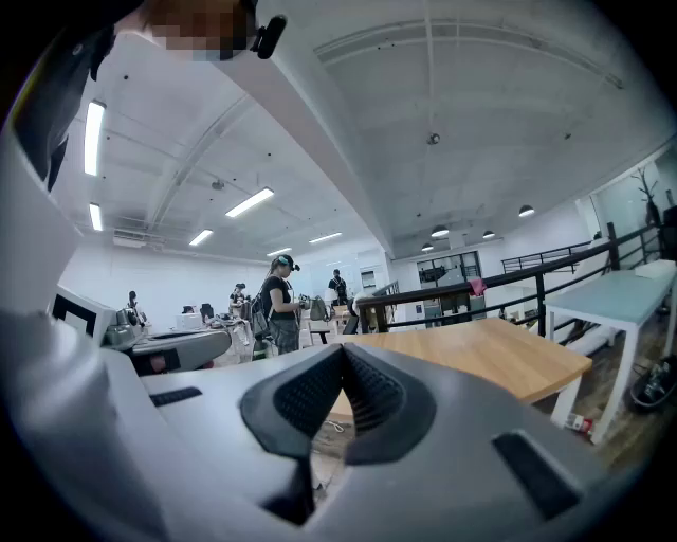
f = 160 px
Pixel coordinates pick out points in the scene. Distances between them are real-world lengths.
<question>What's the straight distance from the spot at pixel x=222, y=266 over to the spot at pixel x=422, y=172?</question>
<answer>7.24 m</answer>
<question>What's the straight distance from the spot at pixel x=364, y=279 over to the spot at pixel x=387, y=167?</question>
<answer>3.74 m</answer>
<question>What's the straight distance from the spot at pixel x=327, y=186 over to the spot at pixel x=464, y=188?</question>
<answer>3.74 m</answer>
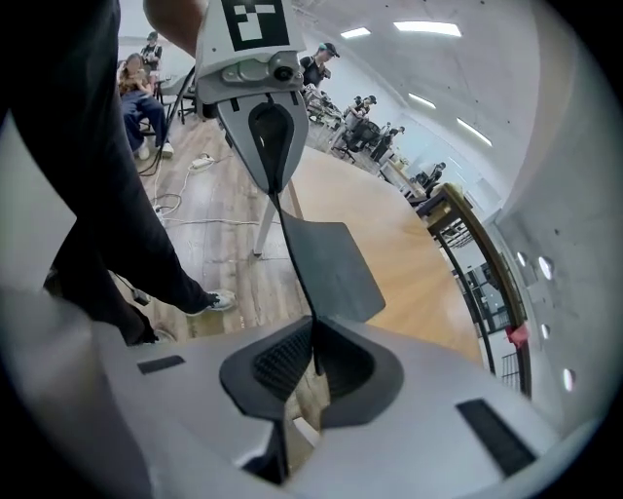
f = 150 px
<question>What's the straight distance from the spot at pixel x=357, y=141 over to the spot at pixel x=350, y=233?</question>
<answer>3.59 m</answer>
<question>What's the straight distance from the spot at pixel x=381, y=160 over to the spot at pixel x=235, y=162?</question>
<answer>4.31 m</answer>
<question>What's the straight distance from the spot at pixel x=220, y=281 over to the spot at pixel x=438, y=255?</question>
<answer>1.24 m</answer>
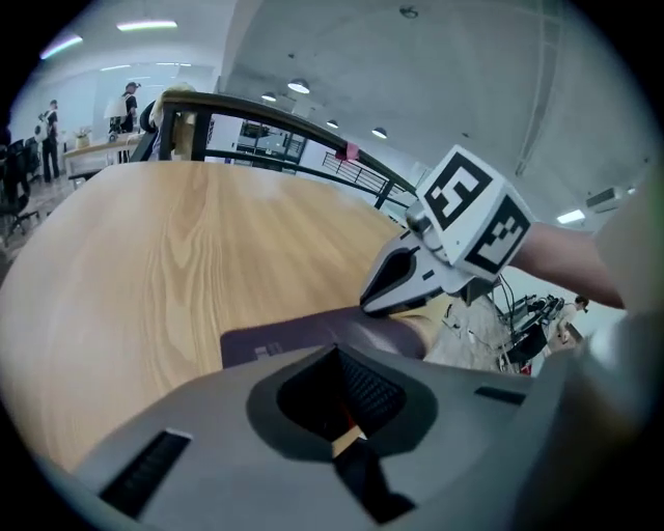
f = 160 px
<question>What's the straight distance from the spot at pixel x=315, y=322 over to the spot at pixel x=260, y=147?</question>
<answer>6.26 m</answer>
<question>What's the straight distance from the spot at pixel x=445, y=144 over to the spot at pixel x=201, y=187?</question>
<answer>5.48 m</answer>
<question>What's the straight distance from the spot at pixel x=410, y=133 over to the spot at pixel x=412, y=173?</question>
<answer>1.48 m</answer>
